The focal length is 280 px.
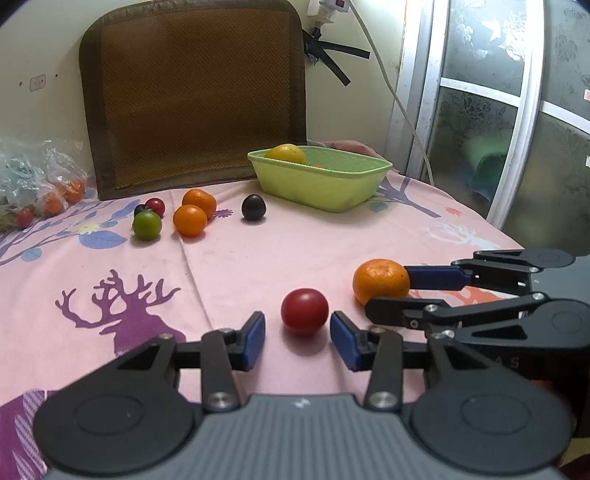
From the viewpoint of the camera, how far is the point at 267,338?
16.1 cm

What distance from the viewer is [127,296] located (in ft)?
0.57

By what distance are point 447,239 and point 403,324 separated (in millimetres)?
201

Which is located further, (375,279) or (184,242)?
(184,242)

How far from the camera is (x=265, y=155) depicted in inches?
14.38

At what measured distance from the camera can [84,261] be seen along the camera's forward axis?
19.7 centimetres

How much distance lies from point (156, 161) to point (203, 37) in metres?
0.22

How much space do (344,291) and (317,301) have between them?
62mm

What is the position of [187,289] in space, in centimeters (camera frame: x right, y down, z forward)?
(-8.4, 2.6, 18.9)

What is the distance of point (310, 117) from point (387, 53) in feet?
0.88

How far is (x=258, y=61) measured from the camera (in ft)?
1.25

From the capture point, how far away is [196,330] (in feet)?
0.52

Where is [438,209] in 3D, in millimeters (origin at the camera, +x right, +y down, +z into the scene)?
(215, -70, 391)

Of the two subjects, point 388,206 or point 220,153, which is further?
point 220,153

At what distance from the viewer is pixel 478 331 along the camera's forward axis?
10.1 cm

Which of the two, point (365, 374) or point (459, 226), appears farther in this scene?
point (459, 226)

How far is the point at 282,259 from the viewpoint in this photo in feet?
0.77

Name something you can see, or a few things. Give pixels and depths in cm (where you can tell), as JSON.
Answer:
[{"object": "small red fruit", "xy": [156, 206]}, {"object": "yellow citrus", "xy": [286, 153], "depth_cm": 35.3}, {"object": "pink cloth", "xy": [258, 259], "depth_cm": 23.2}, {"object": "red plum", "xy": [304, 311], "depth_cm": 14.7}, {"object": "green plum", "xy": [146, 225], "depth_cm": 23.0}, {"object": "dark plum", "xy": [253, 208], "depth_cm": 28.5}]
